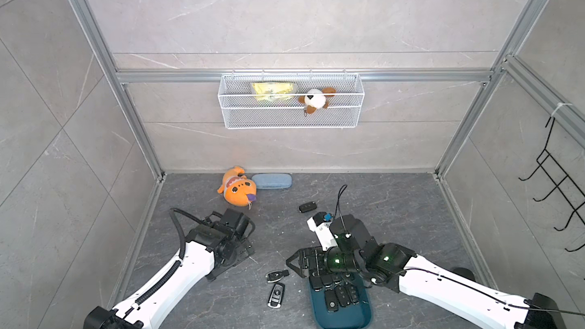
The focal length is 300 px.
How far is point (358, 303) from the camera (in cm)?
87.3
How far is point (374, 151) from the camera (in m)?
1.20
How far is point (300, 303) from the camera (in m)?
0.89
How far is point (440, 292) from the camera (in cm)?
49.3
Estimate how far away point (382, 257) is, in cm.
56.9
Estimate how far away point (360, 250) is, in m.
0.58
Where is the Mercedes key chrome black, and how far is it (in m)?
(275, 275), 0.928 m
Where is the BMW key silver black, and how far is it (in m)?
(277, 293), 0.886 m
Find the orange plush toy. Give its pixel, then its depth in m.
(239, 190), 1.062 m
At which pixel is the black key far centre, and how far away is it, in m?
(310, 206), 1.105 m
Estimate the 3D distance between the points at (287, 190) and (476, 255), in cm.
71.6
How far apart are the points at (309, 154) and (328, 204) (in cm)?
23.0
